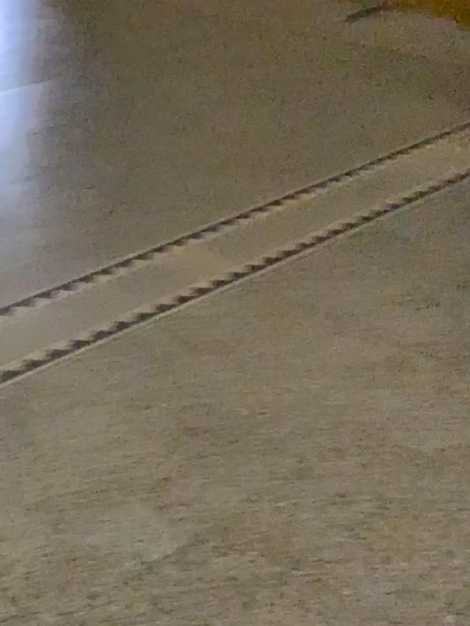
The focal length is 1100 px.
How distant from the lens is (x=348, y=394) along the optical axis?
285cm

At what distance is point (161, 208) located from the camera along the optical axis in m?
3.99

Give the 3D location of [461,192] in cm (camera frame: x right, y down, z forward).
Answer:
(82, -43, 416)

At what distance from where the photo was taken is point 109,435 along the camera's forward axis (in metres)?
2.64

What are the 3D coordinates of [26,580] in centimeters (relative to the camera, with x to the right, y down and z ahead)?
(-42, 54, 215)

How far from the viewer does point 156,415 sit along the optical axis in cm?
274

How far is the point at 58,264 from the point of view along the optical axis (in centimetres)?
353

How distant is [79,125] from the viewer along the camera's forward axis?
15.7ft

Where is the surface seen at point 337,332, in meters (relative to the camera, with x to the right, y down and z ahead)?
(0.29, 0.06, 3.16)

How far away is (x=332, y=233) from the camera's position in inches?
150

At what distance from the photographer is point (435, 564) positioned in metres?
2.24

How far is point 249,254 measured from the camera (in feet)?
11.9
